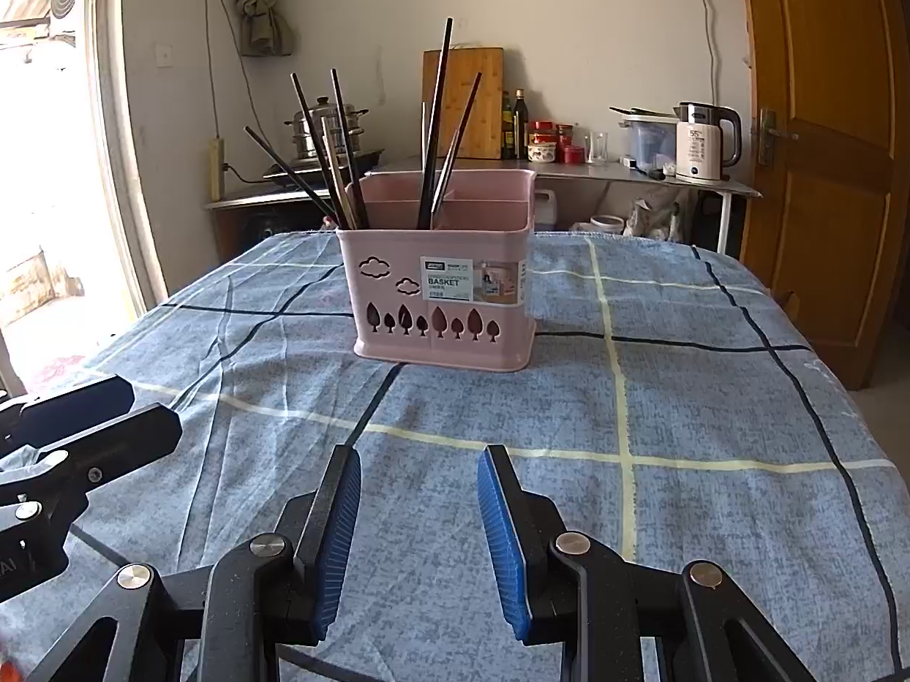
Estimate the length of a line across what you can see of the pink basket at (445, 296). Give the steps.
Physical size ≈ 14.0 cm
Edges: (345, 270), (526, 270)
Size in pixels = 526 − 345 = 181 px
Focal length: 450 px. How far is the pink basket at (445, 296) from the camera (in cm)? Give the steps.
Distance from the camera = focal length × physical size ÷ size in pixels = 450 × 14.0 ÷ 181 = 34.8 cm
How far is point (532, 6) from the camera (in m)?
1.272
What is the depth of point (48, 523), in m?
0.080
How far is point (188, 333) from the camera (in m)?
0.448
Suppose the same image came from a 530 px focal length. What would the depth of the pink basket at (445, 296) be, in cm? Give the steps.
Distance from the camera = focal length × physical size ÷ size in pixels = 530 × 14.0 ÷ 181 = 41.0 cm
